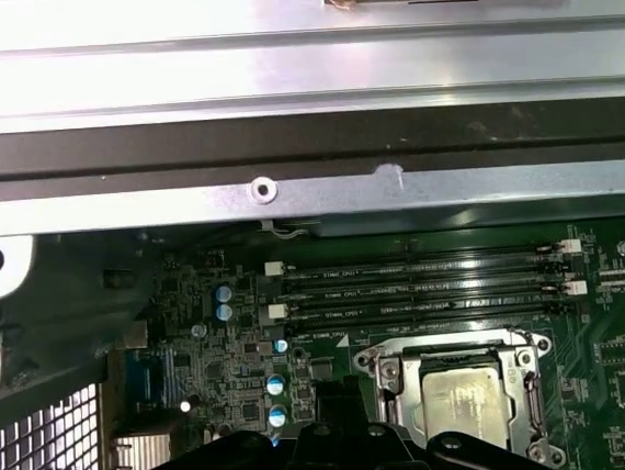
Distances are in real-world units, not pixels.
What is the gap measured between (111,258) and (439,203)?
0.349 ft

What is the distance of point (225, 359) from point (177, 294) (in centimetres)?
4.1

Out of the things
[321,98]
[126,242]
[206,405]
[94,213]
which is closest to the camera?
[94,213]

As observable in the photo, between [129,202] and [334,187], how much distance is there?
0.121 feet

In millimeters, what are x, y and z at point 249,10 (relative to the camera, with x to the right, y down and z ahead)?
(-38, -137, 262)

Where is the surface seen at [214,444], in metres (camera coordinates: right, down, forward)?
(-0.024, 0.050, 0.105)

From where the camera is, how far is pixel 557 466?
0.218m

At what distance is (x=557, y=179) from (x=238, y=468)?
91mm

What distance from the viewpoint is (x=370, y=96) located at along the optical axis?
26.1 centimetres

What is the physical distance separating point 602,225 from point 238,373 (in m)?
0.208

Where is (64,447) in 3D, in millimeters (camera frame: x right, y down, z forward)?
(-89, 76, 155)

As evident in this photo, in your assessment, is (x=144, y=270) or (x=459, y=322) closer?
(x=144, y=270)

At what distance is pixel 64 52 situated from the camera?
0.842 ft

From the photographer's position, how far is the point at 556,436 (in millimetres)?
220

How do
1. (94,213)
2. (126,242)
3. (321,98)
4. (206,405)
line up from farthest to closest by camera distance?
1. (321,98)
2. (206,405)
3. (126,242)
4. (94,213)

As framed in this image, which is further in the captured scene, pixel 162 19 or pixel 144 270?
pixel 162 19

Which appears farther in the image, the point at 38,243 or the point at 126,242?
the point at 126,242

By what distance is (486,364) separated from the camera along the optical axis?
0.217 meters

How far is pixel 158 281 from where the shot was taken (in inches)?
8.80

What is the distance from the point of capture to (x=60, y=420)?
0.505 feet

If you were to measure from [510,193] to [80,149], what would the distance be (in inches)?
3.09

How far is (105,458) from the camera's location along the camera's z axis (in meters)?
0.181

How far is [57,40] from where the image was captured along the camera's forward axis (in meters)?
0.257
